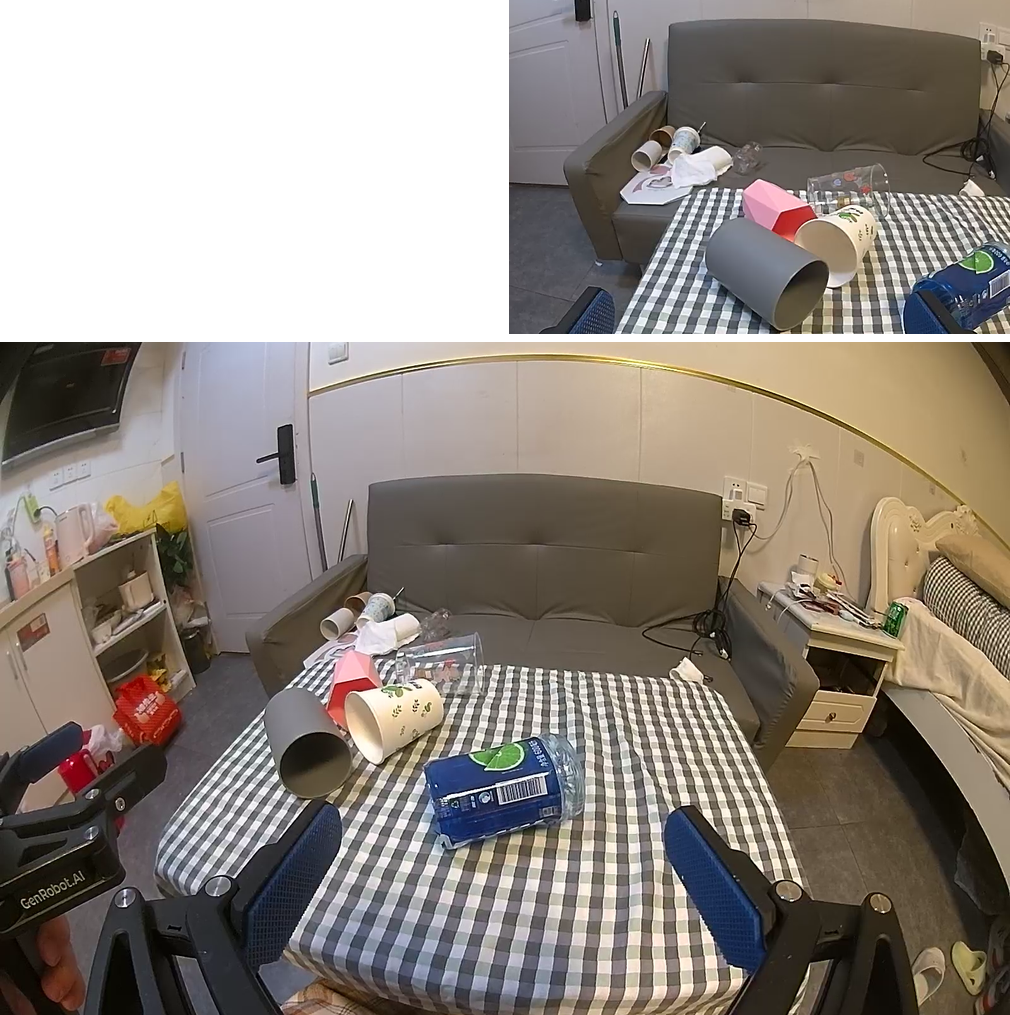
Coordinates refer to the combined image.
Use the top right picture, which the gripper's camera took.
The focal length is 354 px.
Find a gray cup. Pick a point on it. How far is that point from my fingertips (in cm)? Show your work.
Where the fingertips would meet: at (757, 283), depth ≈ 13.1 cm
Gray cup: at (766, 280), depth ≈ 27.8 cm
Forward = object depth − fingertip depth = 27.8 − 13.1 = 14.7 cm
Right of the fingertips ≈ 0.7 cm
Down from the fingertips ≈ 3.7 cm
Total distance = √(forward² + right² + down²) = √(14.7² + 0.7² + 3.7²) = 15.2 cm
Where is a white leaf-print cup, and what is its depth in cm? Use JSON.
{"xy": [840, 243], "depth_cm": 33.1}
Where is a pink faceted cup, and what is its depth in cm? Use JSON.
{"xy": [774, 209], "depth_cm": 37.6}
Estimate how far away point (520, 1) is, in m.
1.22
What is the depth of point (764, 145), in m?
1.25
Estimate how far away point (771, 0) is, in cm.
116.6
